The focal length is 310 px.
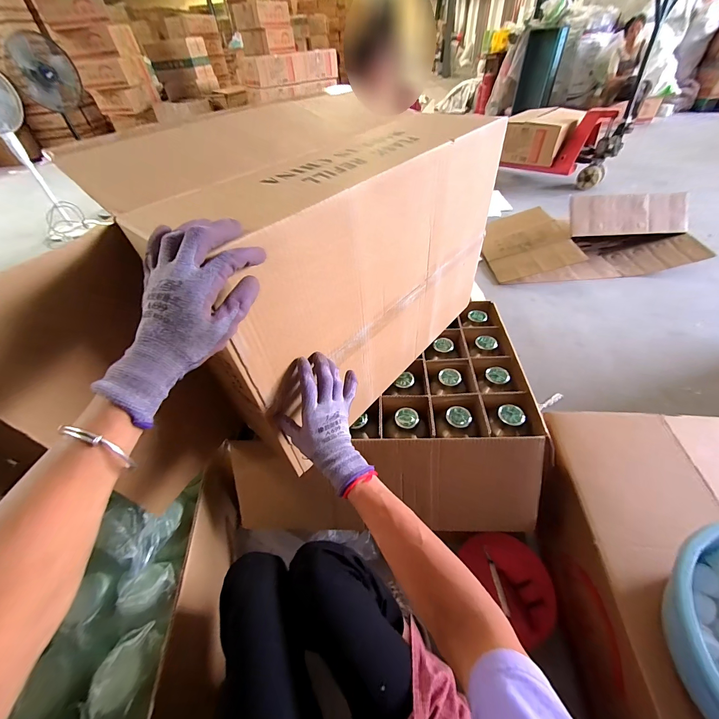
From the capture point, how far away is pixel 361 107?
718 millimetres

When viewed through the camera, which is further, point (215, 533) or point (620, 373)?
point (620, 373)

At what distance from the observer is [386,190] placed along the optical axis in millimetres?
434

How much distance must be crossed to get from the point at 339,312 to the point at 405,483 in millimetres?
405

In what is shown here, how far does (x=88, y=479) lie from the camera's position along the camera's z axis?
21.9cm

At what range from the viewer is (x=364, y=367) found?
23.69 inches

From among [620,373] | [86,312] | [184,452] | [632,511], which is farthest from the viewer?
[620,373]

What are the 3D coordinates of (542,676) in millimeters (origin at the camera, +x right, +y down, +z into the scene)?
(142, 246, 240)

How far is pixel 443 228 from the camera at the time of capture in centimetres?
59.5

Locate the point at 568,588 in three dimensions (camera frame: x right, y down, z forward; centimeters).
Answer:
(48.0, 52.4, 70.8)

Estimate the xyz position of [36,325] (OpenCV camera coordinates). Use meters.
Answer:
(-0.356, -0.038, 0.340)

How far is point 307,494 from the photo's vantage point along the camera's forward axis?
2.551 ft

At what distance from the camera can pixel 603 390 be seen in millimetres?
1270

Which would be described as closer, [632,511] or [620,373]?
[632,511]

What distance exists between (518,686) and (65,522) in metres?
0.336

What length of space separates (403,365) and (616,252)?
6.411ft

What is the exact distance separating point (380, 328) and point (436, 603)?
0.409 m

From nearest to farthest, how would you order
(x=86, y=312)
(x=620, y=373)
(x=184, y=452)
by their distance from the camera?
(x=86, y=312) → (x=184, y=452) → (x=620, y=373)

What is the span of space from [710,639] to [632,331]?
139.5cm

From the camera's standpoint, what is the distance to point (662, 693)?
1.609ft

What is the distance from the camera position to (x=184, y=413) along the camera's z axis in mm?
557

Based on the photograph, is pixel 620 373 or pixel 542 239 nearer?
pixel 620 373

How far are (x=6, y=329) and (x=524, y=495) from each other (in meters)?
0.876
